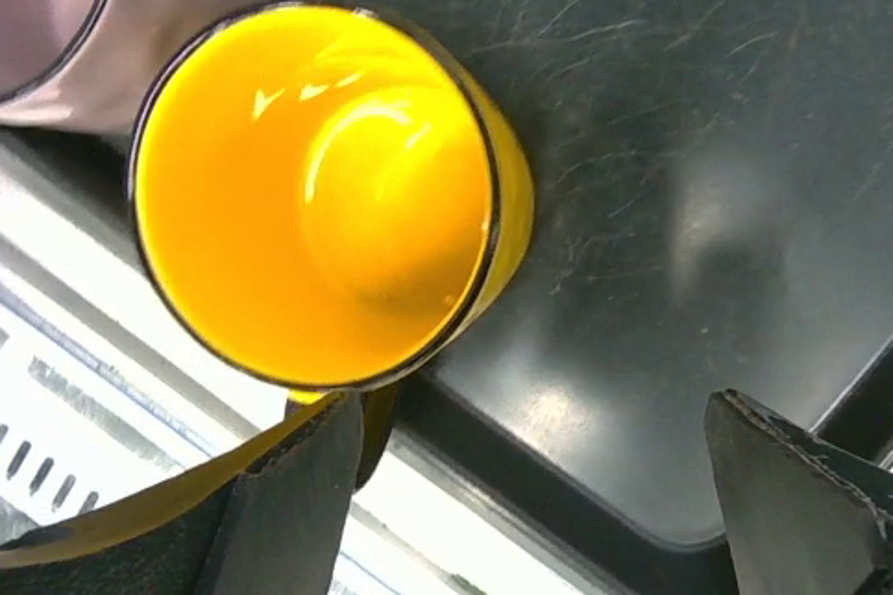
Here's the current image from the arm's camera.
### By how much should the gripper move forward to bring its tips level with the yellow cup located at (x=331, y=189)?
Approximately 10 centimeters

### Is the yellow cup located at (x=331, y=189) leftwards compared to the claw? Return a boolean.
True

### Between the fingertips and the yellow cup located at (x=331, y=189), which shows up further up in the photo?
The yellow cup located at (x=331, y=189)

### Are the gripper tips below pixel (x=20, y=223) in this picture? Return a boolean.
True

